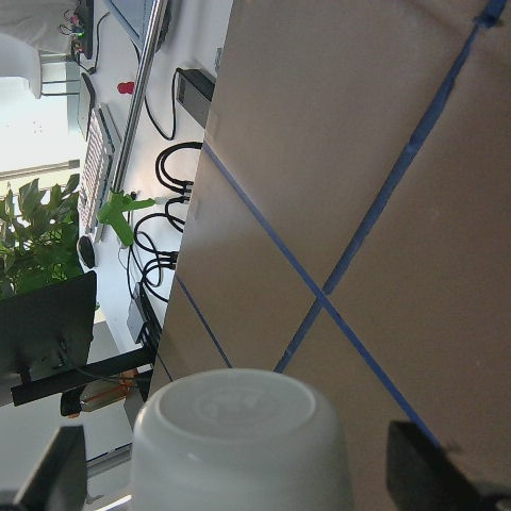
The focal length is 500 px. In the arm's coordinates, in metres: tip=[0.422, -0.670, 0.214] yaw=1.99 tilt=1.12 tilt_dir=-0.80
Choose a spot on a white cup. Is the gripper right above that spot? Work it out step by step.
White cup: pixel (229, 439)
Where the gripper would land: (233, 433)
Offset right in the image ≈ 0.017 m
Offset up in the image ≈ 0.020 m
Image right, in the arm's axes = (cos(yaw), sin(yaw)) = (cos(1.99), sin(1.99)) = (-0.407, 0.913)
Image up, in the arm's axes = (-sin(yaw), cos(yaw)) = (-0.913, -0.407)
Move = offset right · image right + offset up · image up = 0.017 · (-0.407, 0.913) + 0.020 · (-0.913, -0.407) = (-0.025, 0.007) m
Goal = tip + move = (0.422, -0.670) + (-0.025, 0.007) = (0.397, -0.663) m
Distance to move = √((-0.025)² + 0.007²) = 0.026 m
Lined up (within 0.02 m)? 0.026 ≥ 0.02, so no
